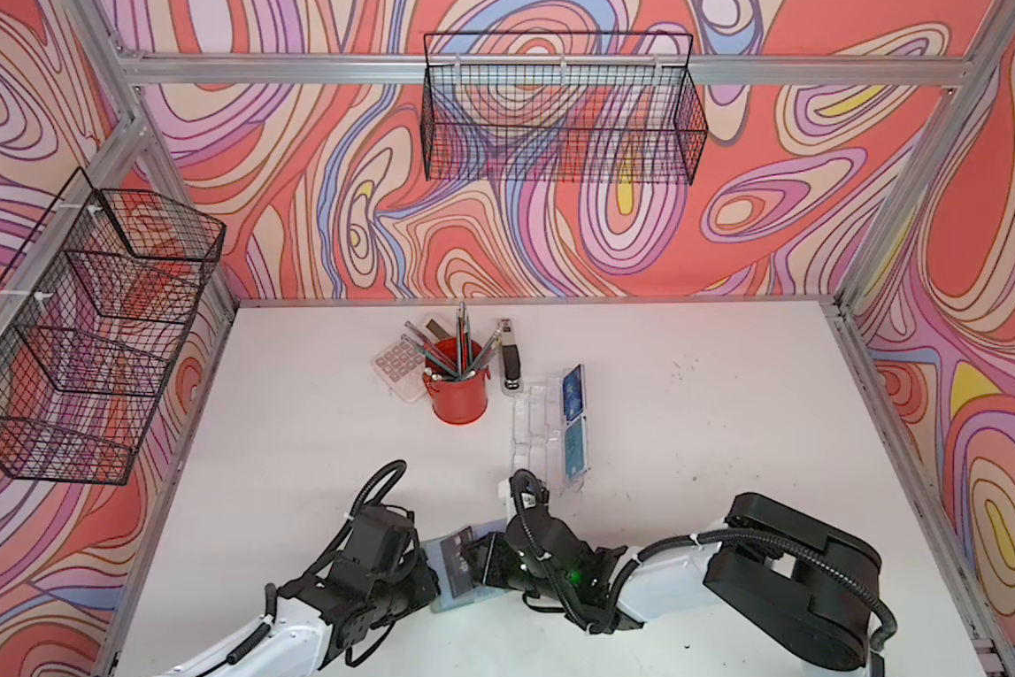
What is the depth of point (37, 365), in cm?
72.4
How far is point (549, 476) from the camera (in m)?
0.94
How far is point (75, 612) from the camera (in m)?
0.83
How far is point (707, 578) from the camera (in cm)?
52.5
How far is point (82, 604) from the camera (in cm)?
83.8
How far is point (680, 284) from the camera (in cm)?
127.5
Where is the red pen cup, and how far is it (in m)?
(457, 373), 1.042 m
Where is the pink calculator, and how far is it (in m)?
(402, 363), 1.124 m
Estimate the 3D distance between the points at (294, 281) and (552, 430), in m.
0.61
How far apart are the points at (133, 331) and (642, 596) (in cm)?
80.4
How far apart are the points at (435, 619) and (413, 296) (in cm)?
63.4
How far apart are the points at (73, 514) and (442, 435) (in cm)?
51.2
